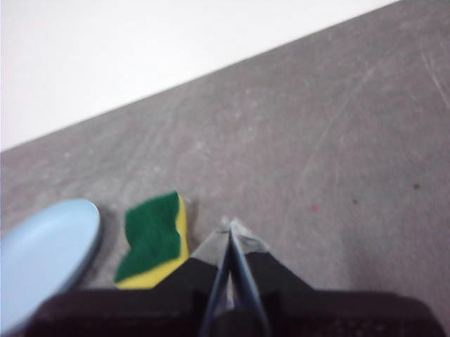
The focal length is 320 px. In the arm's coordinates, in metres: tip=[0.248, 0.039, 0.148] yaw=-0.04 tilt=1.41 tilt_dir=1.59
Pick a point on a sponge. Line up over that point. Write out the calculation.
Sponge: pixel (152, 240)
Going straight down, the gripper lands: below the picture
Error right in the picture ≈ -0.115 m
Error up in the picture ≈ 0.128 m
Picture right, in the arm's axes = (cos(yaw), sin(yaw)) = (cos(-0.04), sin(-0.04)) = (0.999, -0.040)
Picture up, in the arm's axes = (-sin(yaw), cos(yaw)) = (0.040, 0.999)
Move = error right · picture right + error up · picture up = -0.115 · (0.999, -0.040) + 0.128 · (0.040, 0.999) = (-0.110, 0.132) m
Goal = tip + move = (0.248, 0.039) + (-0.110, 0.132) = (0.138, 0.171) m
Length of the move = √((-0.110)² + 0.132²) = 0.172 m
Lined up already (within 0.02 m)? 0.172 ≥ 0.02, so no
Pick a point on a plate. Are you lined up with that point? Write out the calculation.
Plate: pixel (46, 255)
Going straight down, the gripper lands: below the picture
Error right in the picture ≈ -0.295 m
Error up in the picture ≈ 0.191 m
Picture right, in the arm's axes = (cos(yaw), sin(yaw)) = (cos(-0.04), sin(-0.04)) = (0.999, -0.040)
Picture up, in the arm's axes = (-sin(yaw), cos(yaw)) = (0.040, 0.999)
Move = error right · picture right + error up · picture up = -0.295 · (0.999, -0.040) + 0.191 · (0.040, 0.999) = (-0.287, 0.203) m
Goal = tip + move = (0.248, 0.039) + (-0.287, 0.203) = (-0.039, 0.242) m
Length of the move = √((-0.287)² + 0.203²) = 0.352 m
Lined up (within 0.02 m)? 0.352 ≥ 0.02, so no
